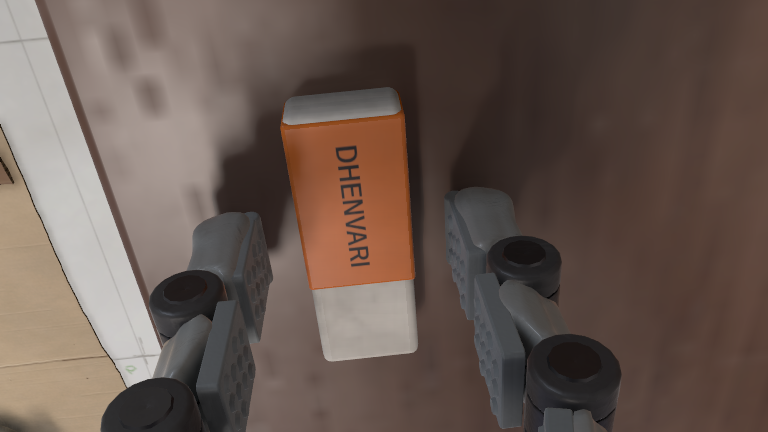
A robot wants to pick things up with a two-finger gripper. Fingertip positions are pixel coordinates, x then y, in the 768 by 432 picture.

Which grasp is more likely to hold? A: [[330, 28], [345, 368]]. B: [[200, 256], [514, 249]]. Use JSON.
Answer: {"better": "A", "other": "blocked"}

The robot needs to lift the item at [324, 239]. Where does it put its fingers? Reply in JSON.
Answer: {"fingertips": [[345, 40], [364, 360]]}

